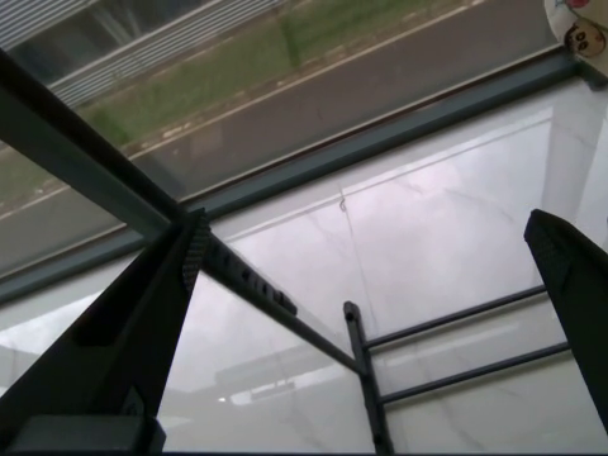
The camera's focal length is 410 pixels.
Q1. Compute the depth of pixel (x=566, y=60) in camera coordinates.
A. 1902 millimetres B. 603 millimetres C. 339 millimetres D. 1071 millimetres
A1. D.

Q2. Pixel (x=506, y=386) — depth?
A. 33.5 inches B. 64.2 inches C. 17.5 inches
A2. A.

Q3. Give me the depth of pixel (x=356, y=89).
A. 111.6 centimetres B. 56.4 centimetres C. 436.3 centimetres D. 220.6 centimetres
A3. A.

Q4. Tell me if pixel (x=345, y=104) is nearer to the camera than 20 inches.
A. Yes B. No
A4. B.

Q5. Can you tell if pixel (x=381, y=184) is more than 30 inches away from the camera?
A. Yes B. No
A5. A.

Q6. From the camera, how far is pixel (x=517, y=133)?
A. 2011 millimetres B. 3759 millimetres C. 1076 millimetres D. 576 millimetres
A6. C.

